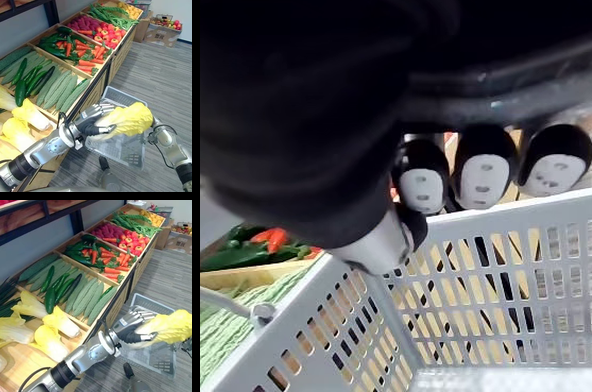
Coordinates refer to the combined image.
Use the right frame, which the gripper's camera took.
[request] i need the depth for the spot at (382, 352)
[reply] 12.5 in
[request] What is the depth value of the spot at (495, 378)?
[reply] 12.4 in
[request] Is the spot at (403, 343) more remote from the camera than the grey basket @ (512, 290)? (Y/N)
[reply] Y
[request] I'd like the distance from the camera to the spot at (341, 169).
[reply] 2.6 in
[request] Need to know the nearer one: the spot at (409, 343) or the spot at (591, 320).
[reply] the spot at (591, 320)
[request] Please report the distance between the lens and the spot at (441, 170).
[reply] 3.6 in
